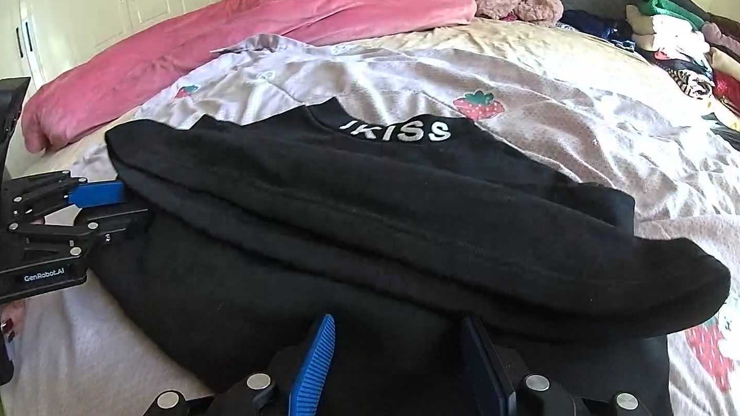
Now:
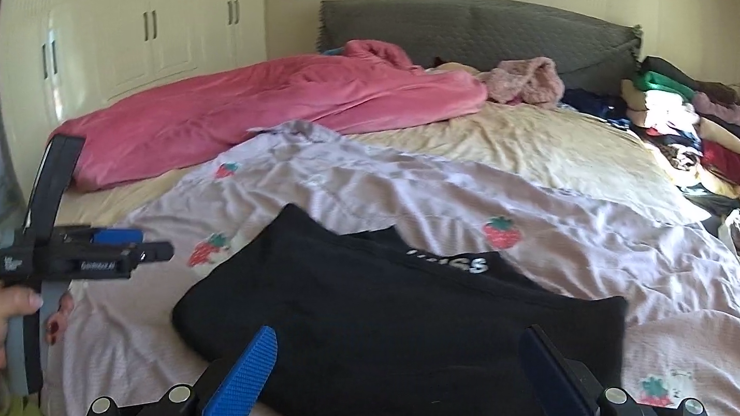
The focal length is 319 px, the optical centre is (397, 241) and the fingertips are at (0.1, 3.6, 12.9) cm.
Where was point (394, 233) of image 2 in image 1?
[336, 106]
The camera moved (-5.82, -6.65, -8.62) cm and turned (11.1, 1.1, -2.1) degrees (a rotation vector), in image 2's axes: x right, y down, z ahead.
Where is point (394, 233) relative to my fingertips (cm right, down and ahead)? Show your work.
Same point in image 1: (336, 106)
Lens distortion: too large to triangulate
Depth by eye ≈ 38.5 cm
Right of the camera = (x − centre x) × depth / focal length = (394 − 397) × 38.5 / 319 = -0.4 cm
Down from the camera = (y − centre y) × depth / focal length = (233 − 241) × 38.5 / 319 = -1.0 cm
From the fingertips = (right, down, depth) − fingertips = (-0.4, -1.0, 38.5) − (0.1, 3.6, 12.9) = (-0.5, -4.6, 25.6) cm
Between the fingers? no
